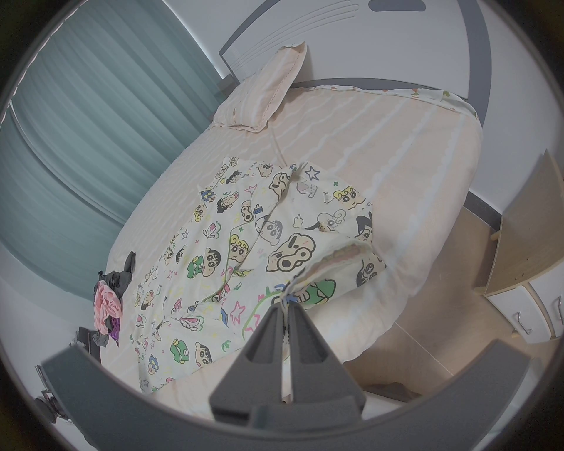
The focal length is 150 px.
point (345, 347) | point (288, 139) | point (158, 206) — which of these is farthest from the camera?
point (158, 206)

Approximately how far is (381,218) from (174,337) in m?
0.380

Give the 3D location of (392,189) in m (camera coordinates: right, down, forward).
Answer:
(0.162, -0.054, 0.189)

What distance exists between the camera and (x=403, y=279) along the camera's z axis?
137 mm

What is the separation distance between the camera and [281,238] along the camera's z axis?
0.730 feet

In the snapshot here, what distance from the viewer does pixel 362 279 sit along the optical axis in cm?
12.7

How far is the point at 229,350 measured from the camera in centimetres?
15.5

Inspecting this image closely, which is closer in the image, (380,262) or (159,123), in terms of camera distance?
(380,262)

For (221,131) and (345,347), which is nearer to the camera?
(345,347)

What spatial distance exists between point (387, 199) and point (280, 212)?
0.162 meters

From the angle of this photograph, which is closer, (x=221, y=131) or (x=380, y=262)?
(x=380, y=262)

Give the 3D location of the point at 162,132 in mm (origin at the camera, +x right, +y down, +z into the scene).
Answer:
(-1086, -848, 1009)

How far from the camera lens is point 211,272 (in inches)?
9.36

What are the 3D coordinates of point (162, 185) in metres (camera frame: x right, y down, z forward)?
(-0.747, -0.250, 0.775)

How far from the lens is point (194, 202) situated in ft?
1.338

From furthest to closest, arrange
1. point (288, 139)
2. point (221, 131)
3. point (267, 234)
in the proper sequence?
point (221, 131) > point (288, 139) > point (267, 234)

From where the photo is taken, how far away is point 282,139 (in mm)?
374

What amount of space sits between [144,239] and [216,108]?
4.753 ft

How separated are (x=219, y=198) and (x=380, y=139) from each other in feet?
1.202

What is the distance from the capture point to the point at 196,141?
0.904 m

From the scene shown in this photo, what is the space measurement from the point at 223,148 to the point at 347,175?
49.0cm

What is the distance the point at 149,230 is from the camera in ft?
1.701

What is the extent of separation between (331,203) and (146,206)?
1.075 meters
